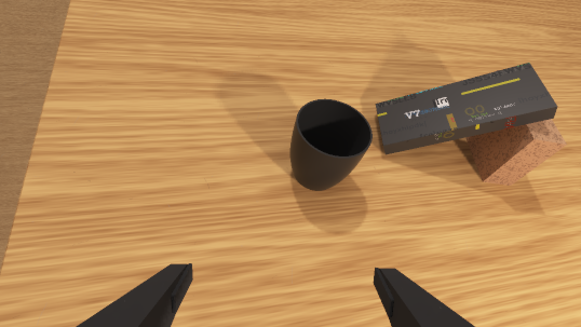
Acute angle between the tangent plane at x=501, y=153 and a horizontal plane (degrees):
90
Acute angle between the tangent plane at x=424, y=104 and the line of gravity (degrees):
57
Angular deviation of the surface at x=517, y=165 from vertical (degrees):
0
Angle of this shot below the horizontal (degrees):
52
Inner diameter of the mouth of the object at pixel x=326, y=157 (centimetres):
7
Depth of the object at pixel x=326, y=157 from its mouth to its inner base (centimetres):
7
